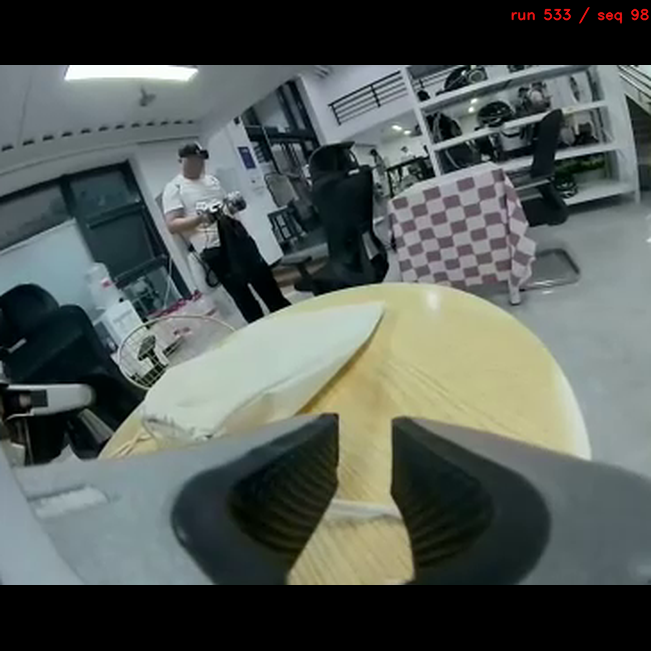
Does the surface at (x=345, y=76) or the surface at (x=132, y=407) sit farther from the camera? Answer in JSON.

{"answer": "surface at (x=345, y=76)"}

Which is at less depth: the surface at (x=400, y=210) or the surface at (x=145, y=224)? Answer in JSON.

{"answer": "surface at (x=400, y=210)"}

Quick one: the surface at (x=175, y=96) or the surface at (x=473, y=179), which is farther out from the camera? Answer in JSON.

{"answer": "surface at (x=175, y=96)"}

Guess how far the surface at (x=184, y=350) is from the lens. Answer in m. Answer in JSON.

{"answer_m": 3.07}

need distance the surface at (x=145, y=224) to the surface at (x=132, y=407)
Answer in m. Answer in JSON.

{"answer_m": 3.27}

